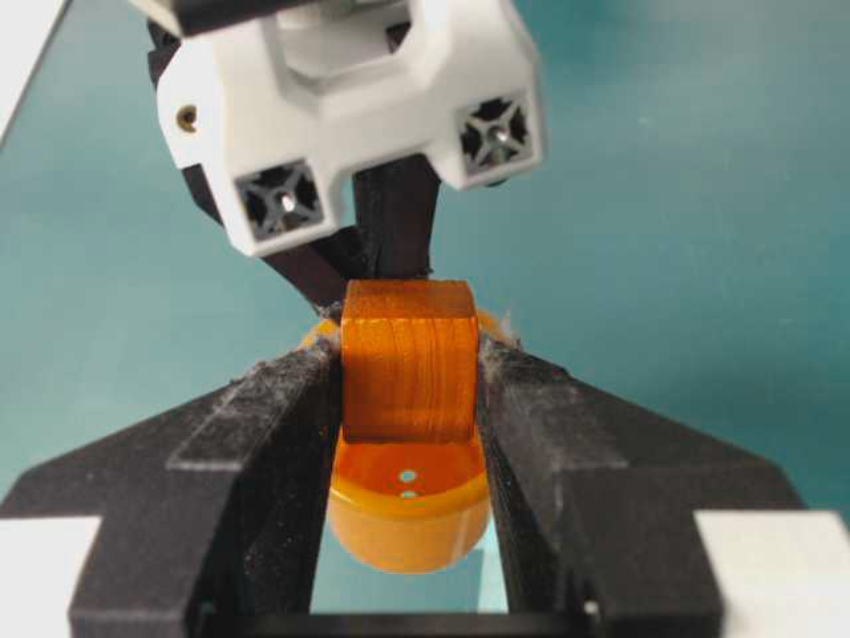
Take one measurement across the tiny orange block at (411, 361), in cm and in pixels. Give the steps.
True size ~ 2.2 cm
Opposite edges: (343, 361), (476, 361)
Size in pixels = 476 - 343 = 133 px
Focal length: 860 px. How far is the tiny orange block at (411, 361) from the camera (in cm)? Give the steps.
Distance from the camera = focal length * true size / size in pixels = 860 * 2.2 / 133 = 14.2 cm
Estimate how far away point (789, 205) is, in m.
0.35
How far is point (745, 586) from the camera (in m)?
0.08
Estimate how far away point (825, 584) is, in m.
0.08
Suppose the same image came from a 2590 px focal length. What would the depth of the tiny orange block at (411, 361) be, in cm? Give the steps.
Distance from the camera = focal length * true size / size in pixels = 2590 * 2.2 / 133 = 42.8 cm
